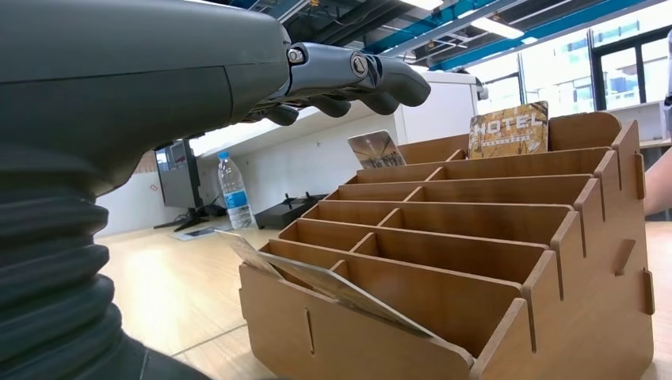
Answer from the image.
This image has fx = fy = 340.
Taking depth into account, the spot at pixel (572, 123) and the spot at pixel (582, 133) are 0.3 inches apart.
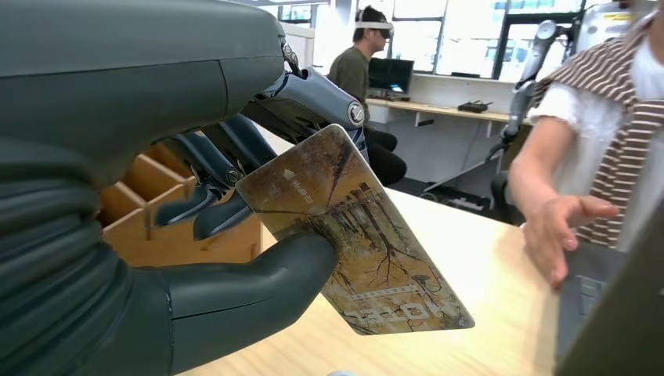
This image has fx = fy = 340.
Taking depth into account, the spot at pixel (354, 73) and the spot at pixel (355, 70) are 0.7 inches apart.
